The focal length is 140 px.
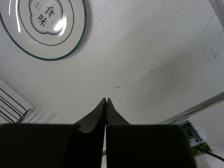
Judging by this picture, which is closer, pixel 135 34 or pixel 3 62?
pixel 135 34

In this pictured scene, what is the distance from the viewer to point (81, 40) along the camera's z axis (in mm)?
271

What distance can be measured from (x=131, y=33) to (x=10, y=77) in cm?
32.0

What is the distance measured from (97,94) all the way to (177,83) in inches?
7.33

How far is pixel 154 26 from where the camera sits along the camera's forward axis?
259 mm

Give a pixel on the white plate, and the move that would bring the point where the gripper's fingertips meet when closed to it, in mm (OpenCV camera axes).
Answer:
(44, 26), offset (-135, -141, 133)

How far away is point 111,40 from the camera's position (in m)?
0.280

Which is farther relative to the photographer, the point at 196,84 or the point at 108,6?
the point at 196,84

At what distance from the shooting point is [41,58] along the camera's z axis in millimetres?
300

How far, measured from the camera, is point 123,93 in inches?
12.79

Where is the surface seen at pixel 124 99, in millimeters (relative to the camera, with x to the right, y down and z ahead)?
(31, 33, 331)

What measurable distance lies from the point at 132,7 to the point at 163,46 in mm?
94

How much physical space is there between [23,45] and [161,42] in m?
0.295

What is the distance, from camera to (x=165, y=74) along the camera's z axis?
0.294 metres

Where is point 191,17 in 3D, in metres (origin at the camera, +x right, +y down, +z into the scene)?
(0.143, -0.125, 0.246)

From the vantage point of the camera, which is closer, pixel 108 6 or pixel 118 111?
pixel 108 6

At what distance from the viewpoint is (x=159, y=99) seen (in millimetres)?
319

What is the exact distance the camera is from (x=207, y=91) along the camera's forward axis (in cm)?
29.7
